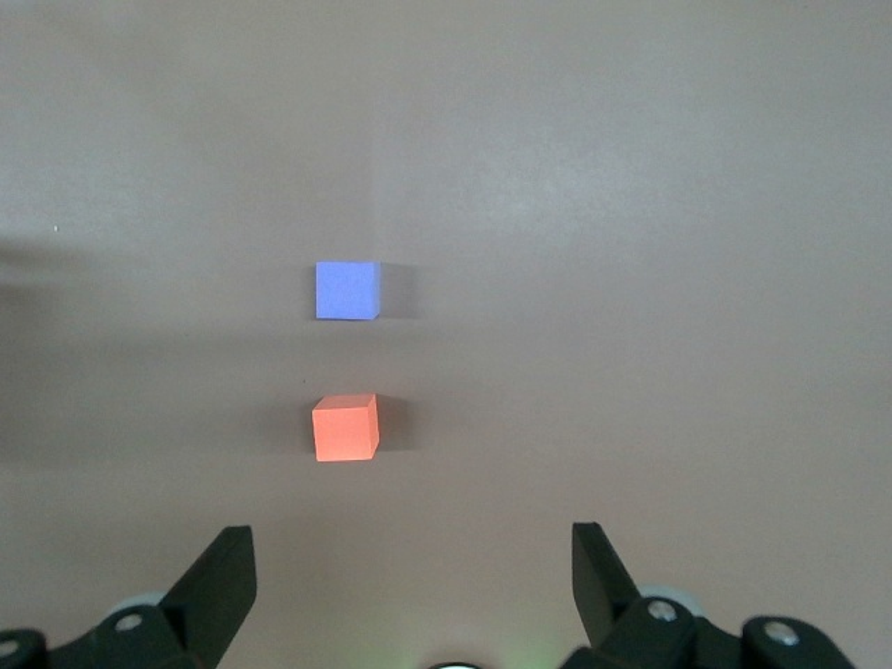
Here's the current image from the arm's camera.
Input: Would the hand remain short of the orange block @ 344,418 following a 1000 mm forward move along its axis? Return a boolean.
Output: false
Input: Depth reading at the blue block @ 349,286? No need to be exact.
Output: 565 mm
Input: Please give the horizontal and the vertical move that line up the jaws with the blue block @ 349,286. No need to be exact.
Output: left 90 mm, up 65 mm
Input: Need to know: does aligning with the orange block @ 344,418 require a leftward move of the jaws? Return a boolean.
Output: true
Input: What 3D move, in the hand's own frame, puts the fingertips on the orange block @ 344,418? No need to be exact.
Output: left 101 mm, down 82 mm, forward 431 mm
